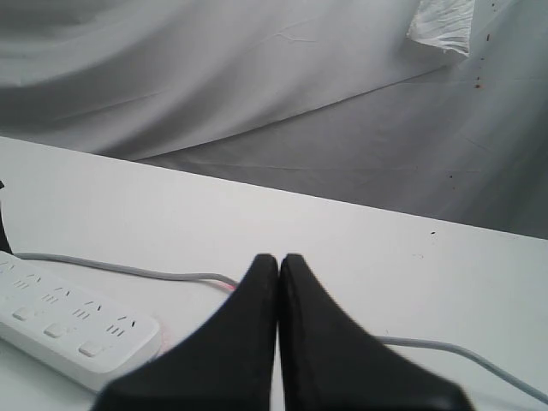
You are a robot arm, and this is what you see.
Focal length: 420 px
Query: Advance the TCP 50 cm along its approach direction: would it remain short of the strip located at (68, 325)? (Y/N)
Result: N
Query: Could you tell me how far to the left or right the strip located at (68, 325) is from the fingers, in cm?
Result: I'd say 17.8 cm left.
